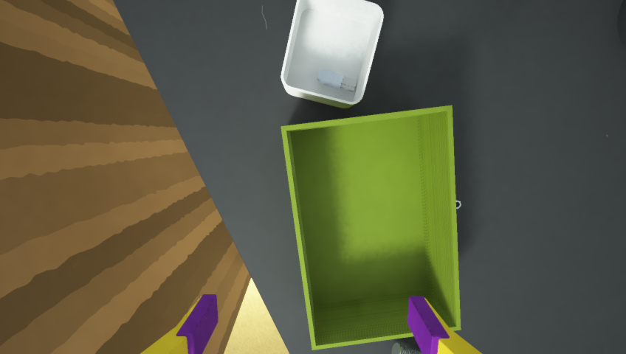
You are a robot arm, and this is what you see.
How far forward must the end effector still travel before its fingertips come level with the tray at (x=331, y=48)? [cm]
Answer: 17.9 cm more.
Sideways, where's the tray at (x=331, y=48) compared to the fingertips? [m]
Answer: 0.020 m right or so.
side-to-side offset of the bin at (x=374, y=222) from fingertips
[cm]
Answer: Roughly 7.4 cm right.
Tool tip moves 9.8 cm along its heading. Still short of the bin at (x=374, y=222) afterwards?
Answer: Yes.
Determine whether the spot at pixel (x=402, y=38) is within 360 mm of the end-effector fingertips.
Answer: Yes.
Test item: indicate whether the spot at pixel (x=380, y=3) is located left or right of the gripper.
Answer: Hmm, right.
